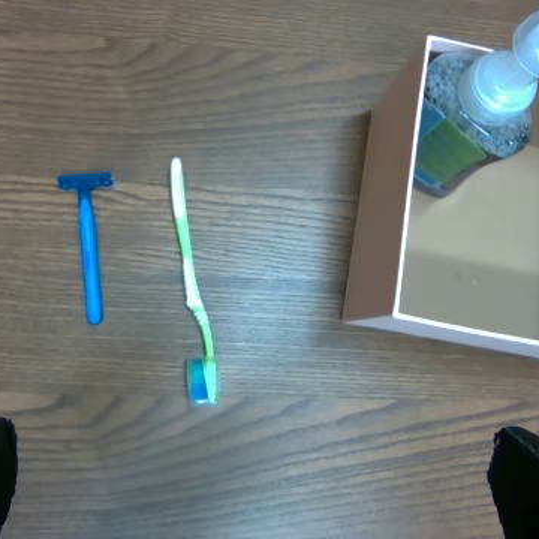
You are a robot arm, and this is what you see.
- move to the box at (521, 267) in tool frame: right 8.9 in / down 4.2 in / forward 11.8 in
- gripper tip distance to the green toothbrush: 10.4 in
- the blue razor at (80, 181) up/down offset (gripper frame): down 1.2 in
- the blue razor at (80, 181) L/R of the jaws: left
